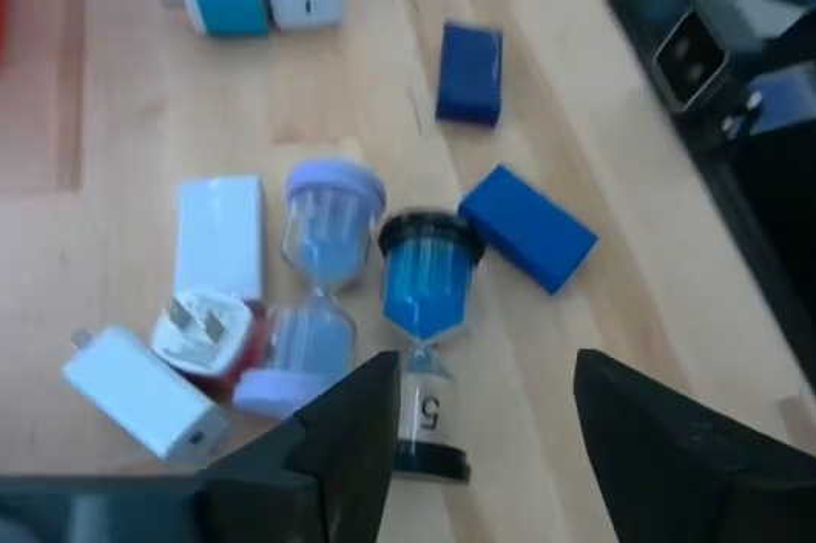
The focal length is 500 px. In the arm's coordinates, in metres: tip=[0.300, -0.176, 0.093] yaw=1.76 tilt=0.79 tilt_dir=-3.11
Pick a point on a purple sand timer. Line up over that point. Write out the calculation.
Purple sand timer: pixel (320, 295)
Spot straight below the gripper: (440, 424)
Error right in the image ≈ -0.047 m
Error up in the image ≈ 0.051 m
Image right, in the arm's axes = (cos(yaw), sin(yaw)) = (cos(1.76), sin(1.76)) = (-0.188, 0.982)
Image up, in the arm's axes = (-sin(yaw), cos(yaw)) = (-0.982, -0.188)
Move = error right * image right + error up * image up = -0.047 * (-0.188, 0.982) + 0.051 * (-0.982, -0.188) = (-0.041, -0.056) m
Goal = tip + move = (0.300, -0.176) + (-0.041, -0.056) = (0.259, -0.232) m
Distance to move = sqrt((-0.041)^2 + (-0.056)^2) = 0.069 m
Lined up before the move (within 0.02 m)? 0.069 >= 0.02, so no
